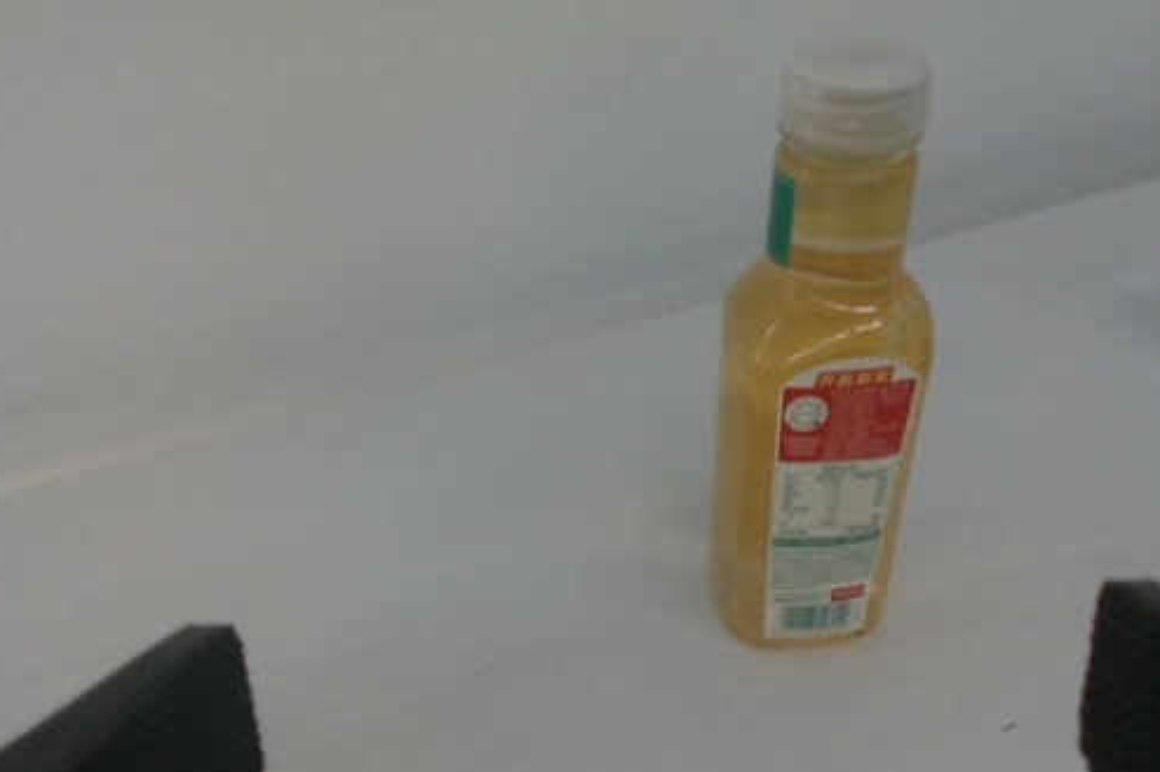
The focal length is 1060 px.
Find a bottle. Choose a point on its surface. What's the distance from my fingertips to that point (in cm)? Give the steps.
Where the fingertips would meet: pixel (669, 683), depth ≈ 11.9 cm
Bottle: pixel (825, 362), depth ≈ 30.9 cm
Ahead = object depth − fingertip depth = 30.9 − 11.9 = 19.0 cm
Right of the fingertips ≈ 5.1 cm
Down from the fingertips ≈ -4.8 cm
Total distance = √(ahead² + right² + down²) = √(19.0² + 5.1² + (-4.8)²) = 20.2 cm
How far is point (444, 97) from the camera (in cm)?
51.5
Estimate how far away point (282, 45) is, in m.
0.471
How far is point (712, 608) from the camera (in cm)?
40.8
